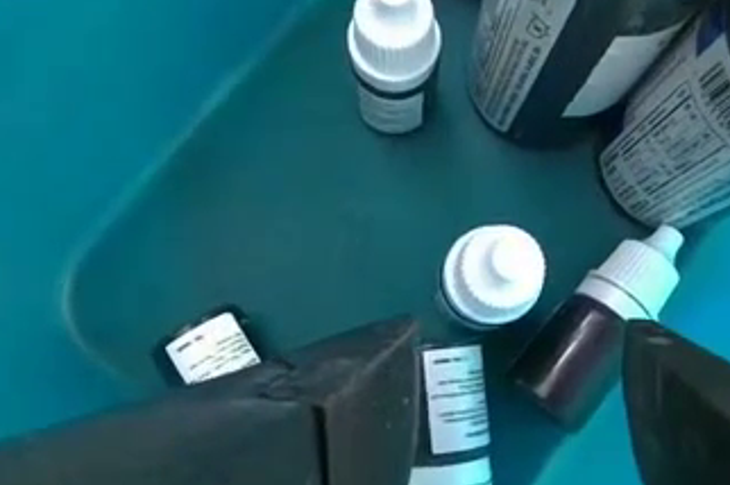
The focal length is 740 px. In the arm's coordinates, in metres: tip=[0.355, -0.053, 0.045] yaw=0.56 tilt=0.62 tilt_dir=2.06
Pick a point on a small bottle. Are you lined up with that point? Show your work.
Small bottle: pixel (570, 363)
Where the gripper would land if lowered straight down: (499, 367)
Error right in the image ≈ 0.013 m
Error up in the image ≈ -0.001 m
Image right, in the arm's axes = (cos(yaw), sin(yaw)) = (cos(0.56), sin(0.56)) = (0.847, 0.531)
Image up, in the arm's axes = (-sin(yaw), cos(yaw)) = (-0.531, 0.847)
Move = error right · image right + error up · image up = 0.013 · (0.847, 0.531) + (-0.001) · (-0.531, 0.847) = (0.012, 0.006) m
Target = tip + move = (0.355, -0.053) + (0.012, 0.006) = (0.367, -0.047) m
Distance to move = √(0.012² + 0.006²) = 0.013 m
Lined up (within 0.02 m)? 0.013 < 0.02, so yes
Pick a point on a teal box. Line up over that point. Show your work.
Teal box: pixel (107, 166)
Where the gripper would land if lowered straight down: (499, 367)
Error right in the image ≈ -0.082 m
Error up in the image ≈ 0.038 m
Image right, in the arm's axes = (cos(yaw), sin(yaw)) = (cos(0.56), sin(0.56)) = (0.847, 0.531)
Image up, in the arm's axes = (-sin(yaw), cos(yaw)) = (-0.531, 0.847)
Move = error right · image right + error up · image up = -0.082 · (0.847, 0.531) + 0.038 · (-0.531, 0.847) = (-0.090, -0.011) m
Target = tip + move = (0.355, -0.053) + (-0.090, -0.011) = (0.265, -0.064) m
Distance to move = √((-0.090)² + (-0.011)²) = 0.091 m
Lined up already (within 0.02 m)? 0.091 ≥ 0.02, so no
